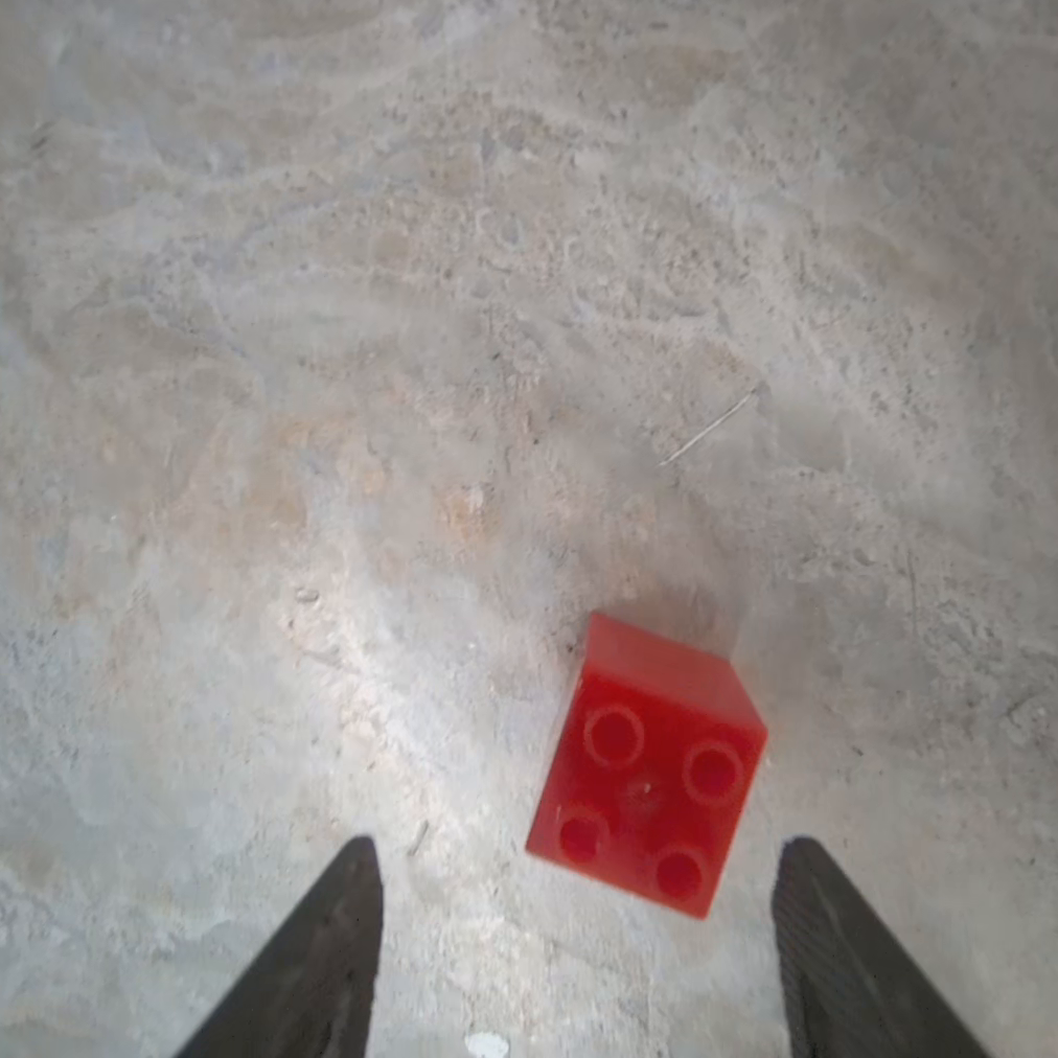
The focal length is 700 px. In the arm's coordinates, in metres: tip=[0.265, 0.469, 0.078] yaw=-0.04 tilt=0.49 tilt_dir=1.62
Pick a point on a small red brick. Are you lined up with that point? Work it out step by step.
Small red brick: pixel (643, 763)
Going straight down, the gripper lands at: (591, 795)
Offset right in the image ≈ 0.009 m
Offset up in the image ≈ 0.005 m
Image right, in the arm's axes = (cos(yaw), sin(yaw)) = (cos(-0.04), sin(-0.04)) = (0.999, -0.040)
Image up, in the arm's axes = (-sin(yaw), cos(yaw)) = (0.040, 0.999)
Move = offset right × image right + offset up × image up = 0.009 × (0.999, -0.040) + 0.005 × (0.040, 0.999) = (0.009, 0.005) m
Goal = tip + move = (0.265, 0.469) + (0.009, 0.005) = (0.274, 0.474) m
Length of the move = √(0.009² + 0.005²) = 0.010 m
Lined up (within 0.02 m)? 0.010 < 0.02, so yes
